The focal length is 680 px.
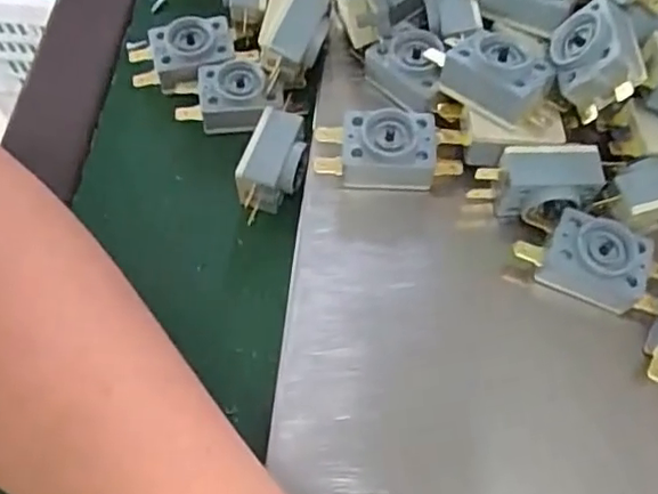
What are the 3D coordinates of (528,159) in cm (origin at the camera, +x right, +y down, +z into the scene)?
(7.7, -3.4, 25.5)

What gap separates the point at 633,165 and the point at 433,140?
7.8 cm

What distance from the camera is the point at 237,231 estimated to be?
30.0 cm

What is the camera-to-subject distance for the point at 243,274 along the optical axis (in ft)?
0.958

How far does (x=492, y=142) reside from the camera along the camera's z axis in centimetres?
26.0

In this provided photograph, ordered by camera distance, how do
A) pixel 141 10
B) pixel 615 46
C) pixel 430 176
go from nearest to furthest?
1. pixel 615 46
2. pixel 430 176
3. pixel 141 10

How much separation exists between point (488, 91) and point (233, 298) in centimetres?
13.3

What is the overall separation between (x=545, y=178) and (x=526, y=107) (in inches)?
1.09

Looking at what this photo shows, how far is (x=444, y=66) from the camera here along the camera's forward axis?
26.5 centimetres

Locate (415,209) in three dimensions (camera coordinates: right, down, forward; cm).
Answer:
(3.6, -1.6, 28.0)

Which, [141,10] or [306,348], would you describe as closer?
[306,348]

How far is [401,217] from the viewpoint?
0.277 meters

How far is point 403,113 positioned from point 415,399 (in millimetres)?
111

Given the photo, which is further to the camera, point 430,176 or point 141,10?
point 141,10

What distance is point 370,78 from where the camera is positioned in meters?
0.292

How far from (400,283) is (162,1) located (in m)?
0.204

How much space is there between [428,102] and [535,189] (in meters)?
0.058

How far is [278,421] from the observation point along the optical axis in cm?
23.5

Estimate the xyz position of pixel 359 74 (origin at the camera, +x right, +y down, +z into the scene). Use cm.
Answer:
(1.4, -7.6, 29.8)

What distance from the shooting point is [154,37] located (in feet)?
1.040

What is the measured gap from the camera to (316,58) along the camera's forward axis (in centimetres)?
29.9

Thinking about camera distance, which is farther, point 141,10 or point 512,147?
point 141,10

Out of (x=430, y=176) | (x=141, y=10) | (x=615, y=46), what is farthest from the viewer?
(x=141, y=10)
